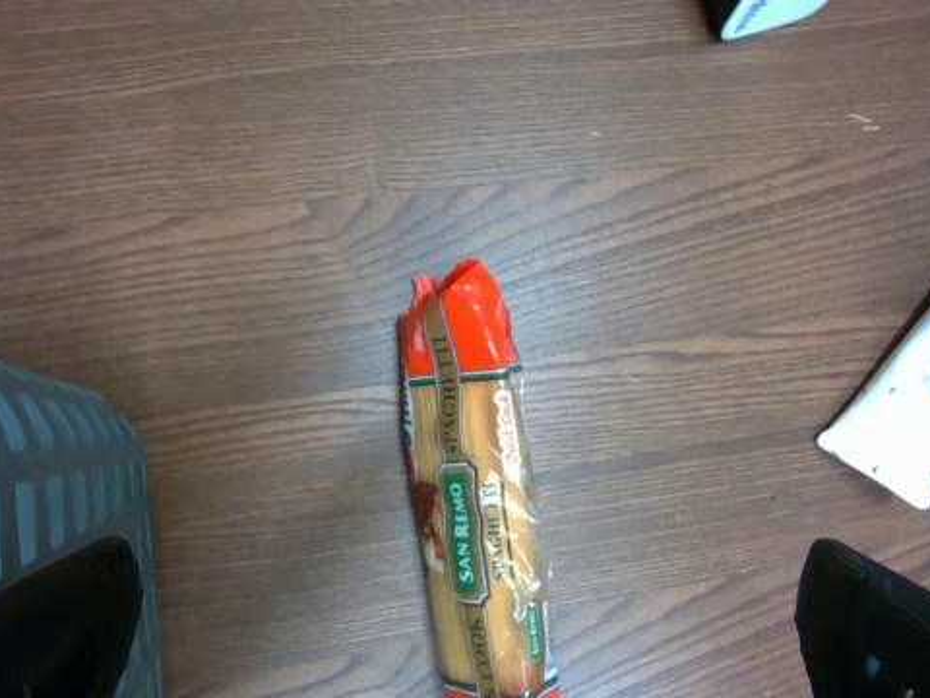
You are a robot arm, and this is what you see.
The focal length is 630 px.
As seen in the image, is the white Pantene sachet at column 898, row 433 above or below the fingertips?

above

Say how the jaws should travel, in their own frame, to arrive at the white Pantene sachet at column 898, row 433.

29.7 centimetres to the right / 16.5 centimetres down / 28.6 centimetres forward

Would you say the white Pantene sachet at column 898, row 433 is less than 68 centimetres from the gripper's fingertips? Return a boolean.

true

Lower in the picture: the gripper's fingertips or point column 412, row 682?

point column 412, row 682

